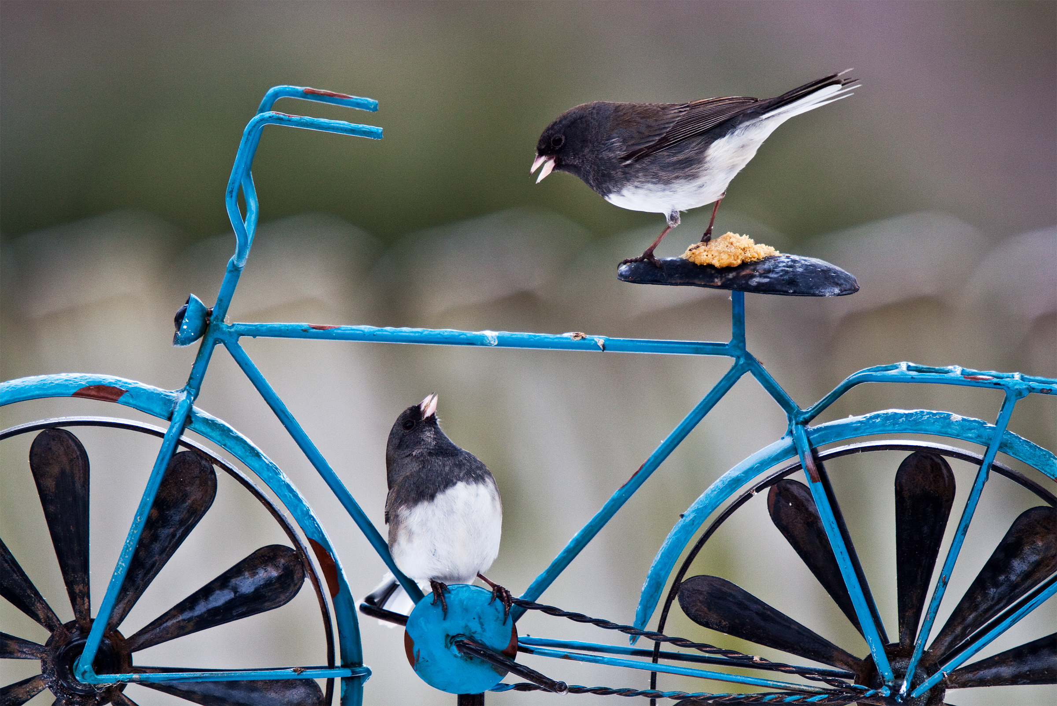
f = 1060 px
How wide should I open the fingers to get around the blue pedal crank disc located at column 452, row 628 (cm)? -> Around 4.8 cm.
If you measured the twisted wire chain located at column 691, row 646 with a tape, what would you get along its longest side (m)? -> Around 0.165 m.
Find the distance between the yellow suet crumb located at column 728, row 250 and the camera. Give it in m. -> Around 0.469 m.
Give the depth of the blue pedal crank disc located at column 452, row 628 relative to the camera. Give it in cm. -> Around 48.1 cm.
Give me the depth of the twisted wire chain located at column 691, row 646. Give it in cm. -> Around 48.2 cm.
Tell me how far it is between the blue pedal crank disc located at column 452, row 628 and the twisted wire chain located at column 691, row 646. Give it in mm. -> Around 109 mm.
